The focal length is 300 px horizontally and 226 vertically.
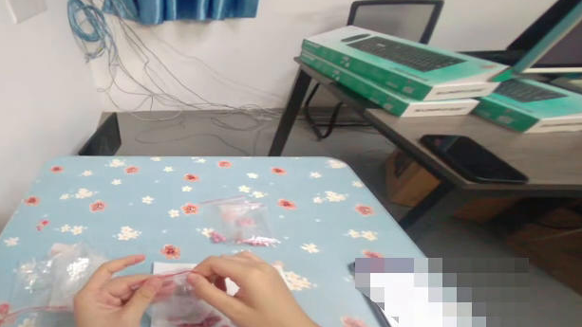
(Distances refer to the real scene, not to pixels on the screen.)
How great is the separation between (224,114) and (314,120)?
0.580m

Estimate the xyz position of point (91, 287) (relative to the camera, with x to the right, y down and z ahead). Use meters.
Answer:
(-0.169, 0.154, 0.234)

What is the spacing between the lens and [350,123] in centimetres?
191.2

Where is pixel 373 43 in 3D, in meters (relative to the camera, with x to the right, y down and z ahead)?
(0.200, -0.435, 0.982)

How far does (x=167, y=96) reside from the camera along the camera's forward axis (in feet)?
6.322

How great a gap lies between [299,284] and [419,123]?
52.6cm

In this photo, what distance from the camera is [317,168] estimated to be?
64.9cm

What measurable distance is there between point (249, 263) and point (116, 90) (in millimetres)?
1889

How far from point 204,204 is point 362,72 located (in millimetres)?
629

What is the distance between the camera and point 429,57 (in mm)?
866

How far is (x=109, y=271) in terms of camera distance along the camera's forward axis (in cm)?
24.7

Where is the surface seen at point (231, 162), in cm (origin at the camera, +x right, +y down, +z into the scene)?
(-11.1, -0.2, 60.9)

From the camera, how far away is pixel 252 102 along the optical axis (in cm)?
222.7

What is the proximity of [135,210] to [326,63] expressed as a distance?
81.7 cm

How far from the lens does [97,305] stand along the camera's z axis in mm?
229

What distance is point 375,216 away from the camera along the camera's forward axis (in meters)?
0.576

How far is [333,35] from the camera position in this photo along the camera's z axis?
3.442 ft
